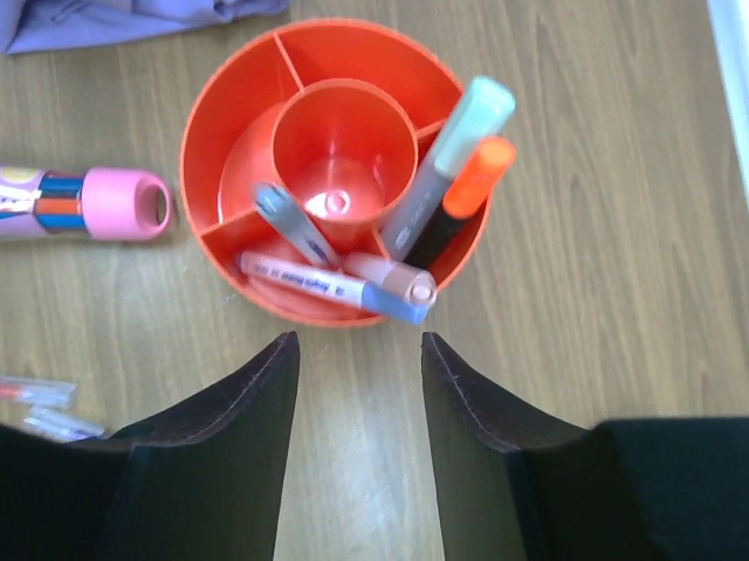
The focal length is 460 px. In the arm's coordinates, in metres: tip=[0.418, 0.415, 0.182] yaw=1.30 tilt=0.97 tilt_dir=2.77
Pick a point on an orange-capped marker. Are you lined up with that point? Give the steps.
Orange-capped marker: at (493, 158)
Spot straight below the gripper: (333, 335)
Offset right in the image ≈ 0.063 m
Offset up in the image ≈ 0.078 m
Image right, in the arm's axes = (cos(yaw), sin(yaw)) = (cos(1.30), sin(1.30)) = (0.267, 0.964)
Image up, in the arm's axes = (-sin(yaw), cos(yaw)) = (-0.964, 0.267)
Move = offset right × image right + offset up × image up = 0.063 × (0.267, 0.964) + 0.078 × (-0.964, 0.267) = (-0.058, 0.082) m
Target = tip + move = (0.418, 0.415) + (-0.058, 0.082) = (0.360, 0.497) m
Distance to move = √((-0.058)² + 0.082²) = 0.100 m
Lined up (within 0.02 m)? 0.100 ≥ 0.02, so no
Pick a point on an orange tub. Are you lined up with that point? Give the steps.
Orange tub: at (253, 104)
Spot straight below the gripper: (333, 335)
Offset right in the image ≈ -0.048 m
Offset up in the image ≈ 0.132 m
Image right, in the arm's axes = (cos(yaw), sin(yaw)) = (cos(1.30), sin(1.30)) = (0.267, 0.964)
Image up, in the arm's axes = (-sin(yaw), cos(yaw)) = (-0.964, 0.267)
Move = offset right × image right + offset up × image up = -0.048 × (0.267, 0.964) + 0.132 × (-0.964, 0.267) = (-0.140, -0.011) m
Target = tip + move = (0.418, 0.415) + (-0.140, -0.011) = (0.278, 0.404) m
Distance to move = √((-0.140)² + (-0.011)²) = 0.140 m
Lined up (within 0.02 m)? 0.140 ≥ 0.02, so no
